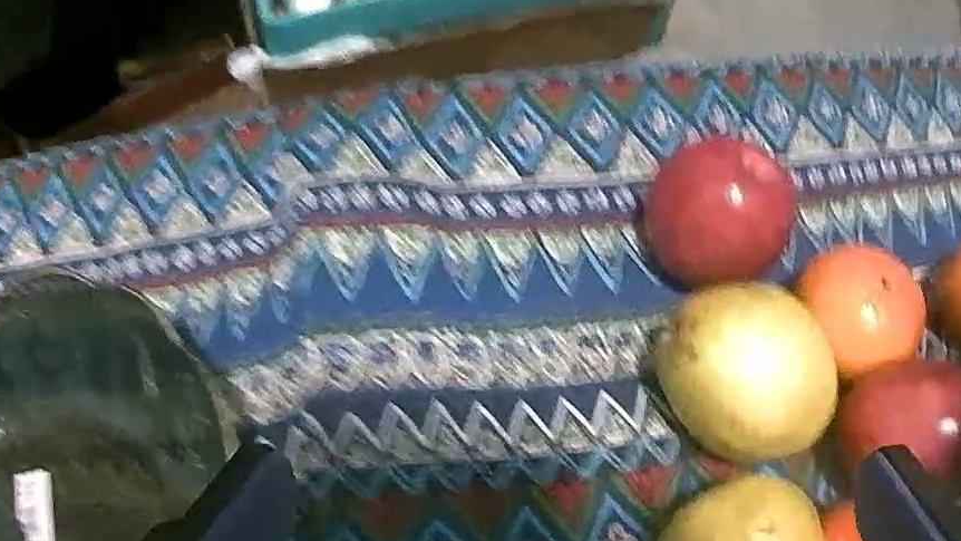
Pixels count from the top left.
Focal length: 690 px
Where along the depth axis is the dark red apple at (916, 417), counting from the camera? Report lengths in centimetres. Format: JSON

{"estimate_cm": 23.7}

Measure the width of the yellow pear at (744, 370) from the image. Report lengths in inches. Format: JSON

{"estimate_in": 2.7}

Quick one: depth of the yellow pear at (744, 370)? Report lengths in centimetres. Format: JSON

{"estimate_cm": 24.3}

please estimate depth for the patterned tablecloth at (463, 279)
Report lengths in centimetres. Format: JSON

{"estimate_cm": 30.1}

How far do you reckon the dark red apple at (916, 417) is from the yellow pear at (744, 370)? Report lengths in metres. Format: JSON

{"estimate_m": 0.075}

